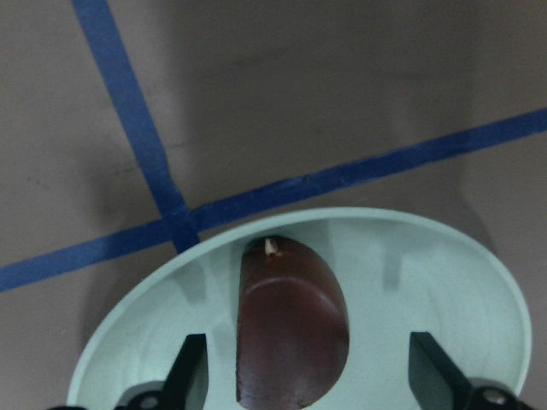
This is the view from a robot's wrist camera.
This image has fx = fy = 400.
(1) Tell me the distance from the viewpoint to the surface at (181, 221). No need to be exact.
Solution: 15 centimeters
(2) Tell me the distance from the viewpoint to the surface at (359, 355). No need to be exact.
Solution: 19 centimeters
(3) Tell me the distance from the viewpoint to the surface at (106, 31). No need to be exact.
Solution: 12 centimeters
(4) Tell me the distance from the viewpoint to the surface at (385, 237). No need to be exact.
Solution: 16 centimeters
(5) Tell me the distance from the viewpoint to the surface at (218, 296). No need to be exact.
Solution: 16 centimeters
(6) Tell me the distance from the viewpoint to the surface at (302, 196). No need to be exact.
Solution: 15 centimeters
